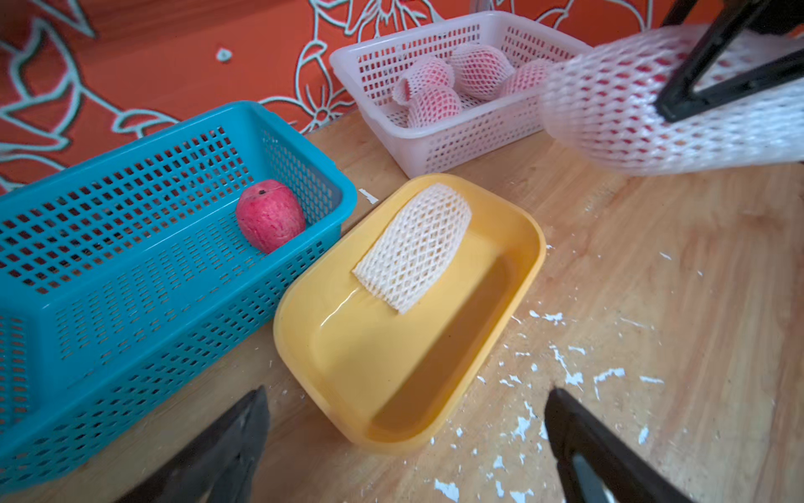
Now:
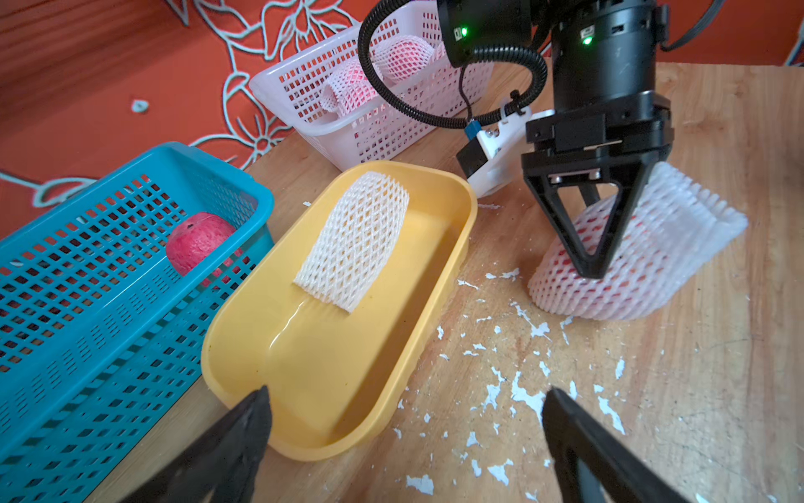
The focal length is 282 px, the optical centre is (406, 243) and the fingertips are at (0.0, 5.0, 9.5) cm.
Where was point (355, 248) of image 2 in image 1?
[418, 256]
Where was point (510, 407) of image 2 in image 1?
[537, 443]
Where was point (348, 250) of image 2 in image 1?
[412, 256]
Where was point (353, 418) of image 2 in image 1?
[399, 419]
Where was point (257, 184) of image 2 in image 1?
[341, 175]
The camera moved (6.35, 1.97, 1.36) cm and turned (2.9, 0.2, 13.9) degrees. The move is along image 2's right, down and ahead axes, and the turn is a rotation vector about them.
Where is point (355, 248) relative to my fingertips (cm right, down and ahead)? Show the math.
Match in image 1: (418, 256)
Lens distortion: small
Without the rotation = (418, 256) rotated by (-2.9, -0.2, -13.9) degrees = (422, 267)
Shift in x = 422 − 355 = 67 px
Pixels from centre = 422 − 406 = 16 px
Depth = (focal length × move right − pixels from centre × move ahead) ÷ shift = (282 × 6.35 − 16 × 1.36) ÷ 67 = (1790.7 − 21.76) ÷ 67 = 1768.94 ÷ 67 = 26.4 cm
Right of the camera = (x − centre x) × depth ÷ focal length = (355 − 406) × 26.4 ÷ 282 = -4.8 cm
Down from the camera = (y − centre y) × depth ÷ focal length = (248 − 243) × 26.4 ÷ 282 = 0.5 cm
From the fingertips = (right, down, depth) − fingertips = (-4.8, 0.5, 26.4) − (0.0, 5.0, 9.5) = (-4.8, -4.5, 16.9) cm
Between the fingers? no
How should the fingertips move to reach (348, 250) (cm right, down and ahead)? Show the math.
Match in image 1: (412, 256)
Lens distortion: small
Without the rotation = (412, 256) rotated by (-2.9, -0.2, -13.9) degrees = (416, 268)
Shift in x = 416 − 348 = 68 px
Pixels from centre = 416 − 406 = 10 px
Depth = (focal length × move right − pixels from centre × move ahead) ÷ shift = (282 × 6.35 − 10 × 1.36) ÷ 68 = (1790.7 − 13.6) ÷ 68 = 1777.1 ÷ 68 = 26.1 cm
Right of the camera = (x − centre x) × depth ÷ focal length = (348 − 406) × 26.1 ÷ 282 = -5.4 cm
Down from the camera = (y − centre y) × depth ÷ focal length = (250 − 243) × 26.1 ÷ 282 = 0.6 cm
From the fingertips = (right, down, depth) − fingertips = (-5.4, 0.6, 26.1) − (0.0, 5.0, 9.5) = (-5.4, -4.4, 16.6) cm
Between the fingers? no
